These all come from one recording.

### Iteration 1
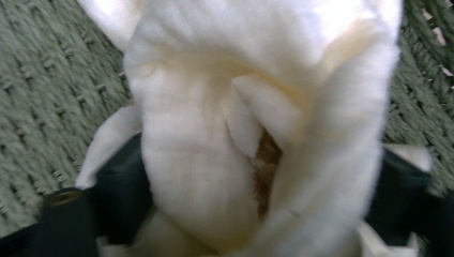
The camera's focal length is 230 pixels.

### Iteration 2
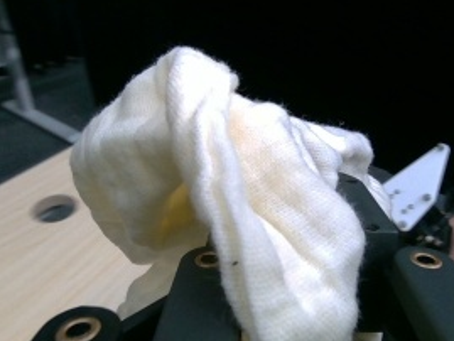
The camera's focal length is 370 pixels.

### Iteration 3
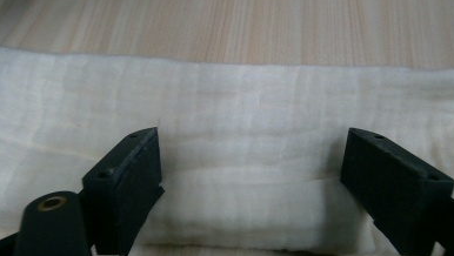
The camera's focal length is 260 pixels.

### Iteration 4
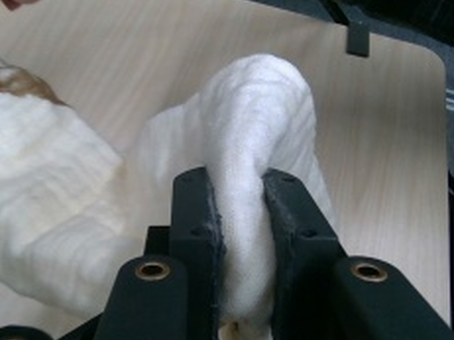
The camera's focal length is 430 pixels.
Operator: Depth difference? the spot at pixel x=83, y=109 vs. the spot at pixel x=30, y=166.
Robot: It's 0.194 m deeper.
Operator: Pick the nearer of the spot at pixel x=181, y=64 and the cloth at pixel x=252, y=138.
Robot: The cloth at pixel x=252, y=138 is closer to the camera.
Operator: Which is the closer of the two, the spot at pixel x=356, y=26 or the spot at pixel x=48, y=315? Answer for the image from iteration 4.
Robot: Looks like the spot at pixel x=48, y=315.
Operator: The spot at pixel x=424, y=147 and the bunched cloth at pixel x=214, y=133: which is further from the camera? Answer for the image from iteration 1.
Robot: Probably the spot at pixel x=424, y=147.
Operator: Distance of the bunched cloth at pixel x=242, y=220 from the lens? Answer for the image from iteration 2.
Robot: Somewhere near 0.066 m.
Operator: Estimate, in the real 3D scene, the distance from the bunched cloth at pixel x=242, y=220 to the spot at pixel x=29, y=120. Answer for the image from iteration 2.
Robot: About 1.975 m apart.
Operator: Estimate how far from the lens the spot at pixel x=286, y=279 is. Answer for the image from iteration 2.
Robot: 0.065 m or so.
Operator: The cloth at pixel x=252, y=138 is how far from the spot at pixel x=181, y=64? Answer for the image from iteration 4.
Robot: It comes to 0.286 m.
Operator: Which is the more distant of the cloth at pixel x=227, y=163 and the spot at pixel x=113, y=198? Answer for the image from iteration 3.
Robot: Farther: the cloth at pixel x=227, y=163
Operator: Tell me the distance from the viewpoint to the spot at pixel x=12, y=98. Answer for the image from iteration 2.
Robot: It's 1.934 m away.
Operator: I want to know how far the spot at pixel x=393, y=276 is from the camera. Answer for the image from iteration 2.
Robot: Roughly 0.073 m from the viewpoint.
